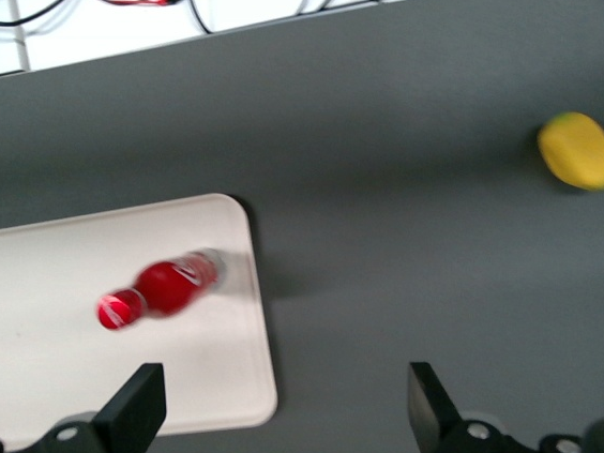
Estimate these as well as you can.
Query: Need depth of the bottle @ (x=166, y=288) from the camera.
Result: 343 mm
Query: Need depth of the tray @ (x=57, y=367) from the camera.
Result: 503 mm
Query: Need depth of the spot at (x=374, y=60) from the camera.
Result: 448 mm
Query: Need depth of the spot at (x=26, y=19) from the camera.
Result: 495 mm
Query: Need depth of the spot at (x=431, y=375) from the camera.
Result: 126 mm
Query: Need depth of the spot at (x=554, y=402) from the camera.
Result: 443 mm
